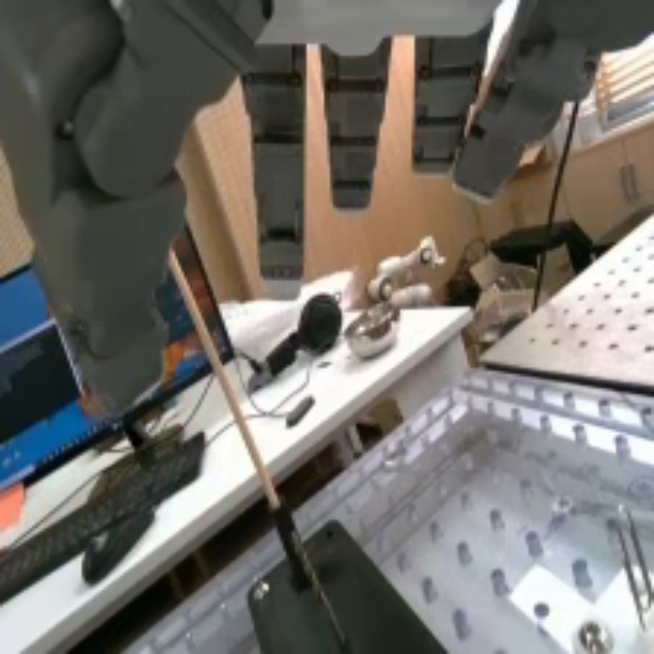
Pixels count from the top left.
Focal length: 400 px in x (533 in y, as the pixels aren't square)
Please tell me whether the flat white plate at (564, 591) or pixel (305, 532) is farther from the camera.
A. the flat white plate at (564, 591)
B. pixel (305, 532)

B.

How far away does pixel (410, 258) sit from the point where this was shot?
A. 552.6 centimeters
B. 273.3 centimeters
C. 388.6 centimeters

B.

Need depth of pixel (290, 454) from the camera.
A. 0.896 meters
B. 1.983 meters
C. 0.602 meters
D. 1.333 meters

C.

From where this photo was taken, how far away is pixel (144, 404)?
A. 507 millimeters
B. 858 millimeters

B.

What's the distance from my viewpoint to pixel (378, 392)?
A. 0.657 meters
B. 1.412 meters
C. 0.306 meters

A.

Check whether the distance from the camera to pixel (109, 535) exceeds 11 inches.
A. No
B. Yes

B.

